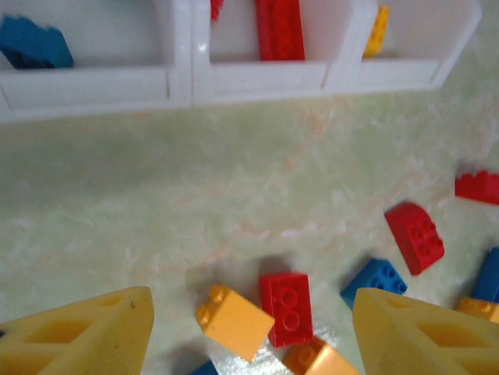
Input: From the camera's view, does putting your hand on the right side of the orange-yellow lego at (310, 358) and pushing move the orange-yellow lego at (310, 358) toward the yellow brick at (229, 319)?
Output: yes
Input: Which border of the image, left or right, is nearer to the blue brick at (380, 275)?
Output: right
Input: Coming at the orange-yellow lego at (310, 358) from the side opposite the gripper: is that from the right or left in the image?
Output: right
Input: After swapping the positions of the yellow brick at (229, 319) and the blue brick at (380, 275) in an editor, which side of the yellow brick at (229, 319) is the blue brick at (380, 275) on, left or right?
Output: left
